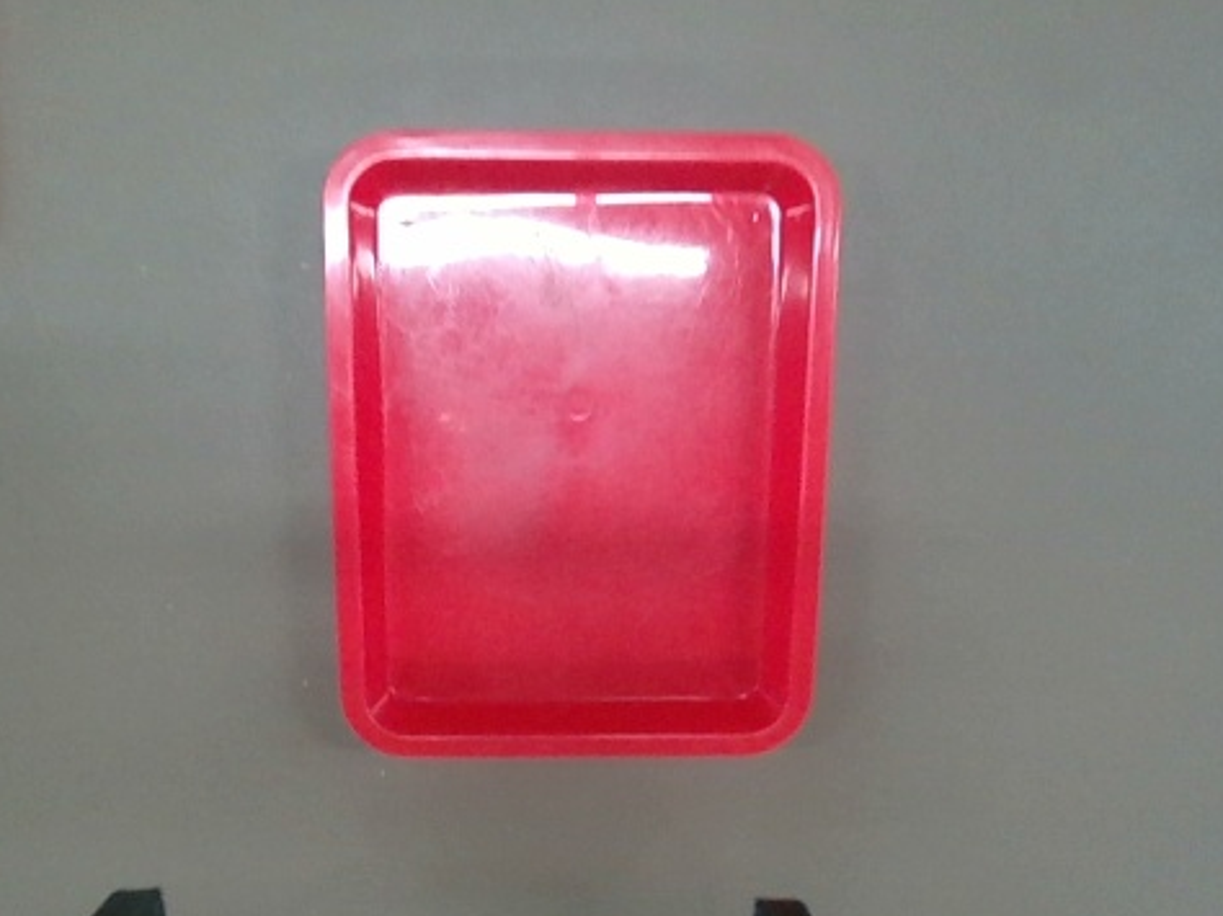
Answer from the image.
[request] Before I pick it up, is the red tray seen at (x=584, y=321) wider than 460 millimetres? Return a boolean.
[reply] false
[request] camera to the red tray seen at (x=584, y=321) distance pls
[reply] approximately 0.543 metres
